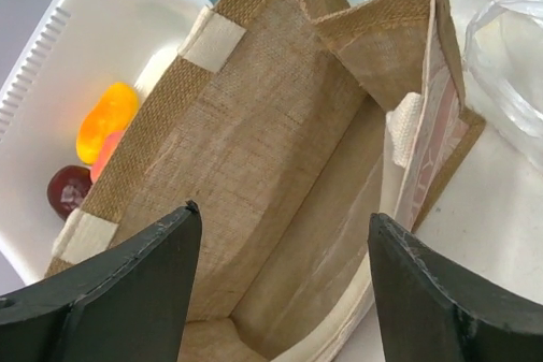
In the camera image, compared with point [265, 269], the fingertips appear higher.
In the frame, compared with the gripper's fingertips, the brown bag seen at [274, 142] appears higher.
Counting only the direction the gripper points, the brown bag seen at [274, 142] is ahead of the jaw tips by 7.3 inches.
